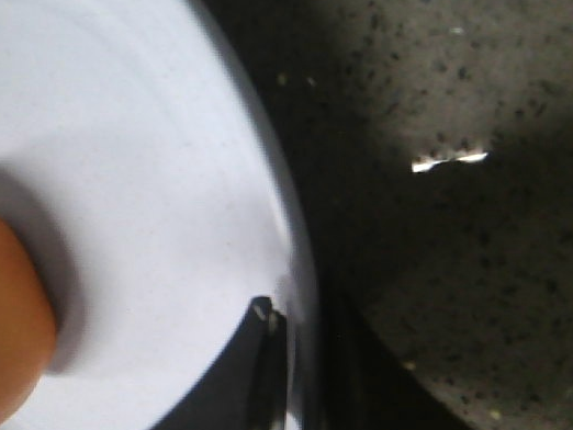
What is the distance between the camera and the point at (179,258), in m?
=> 0.145 metres
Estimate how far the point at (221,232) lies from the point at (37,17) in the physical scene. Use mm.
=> 73 millimetres
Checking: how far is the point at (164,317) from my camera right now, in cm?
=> 15.5 centimetres
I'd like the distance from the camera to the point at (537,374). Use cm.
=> 11.5 centimetres
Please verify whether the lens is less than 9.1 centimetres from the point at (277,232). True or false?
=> false
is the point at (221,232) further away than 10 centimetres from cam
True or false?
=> true
